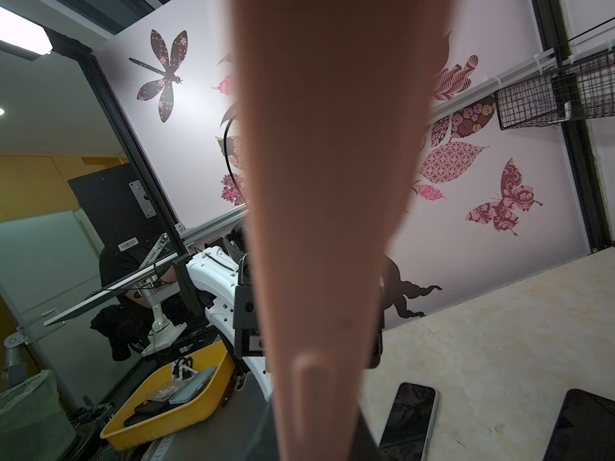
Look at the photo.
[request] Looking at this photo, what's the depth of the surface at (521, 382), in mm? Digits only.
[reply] 440
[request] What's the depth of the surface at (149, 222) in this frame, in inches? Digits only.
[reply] 32.4
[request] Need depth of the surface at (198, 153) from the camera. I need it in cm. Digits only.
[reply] 68.9
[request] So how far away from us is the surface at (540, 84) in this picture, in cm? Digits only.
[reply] 58.2
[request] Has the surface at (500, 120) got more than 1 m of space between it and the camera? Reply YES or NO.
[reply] NO
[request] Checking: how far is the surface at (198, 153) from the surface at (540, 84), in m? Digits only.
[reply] 0.853
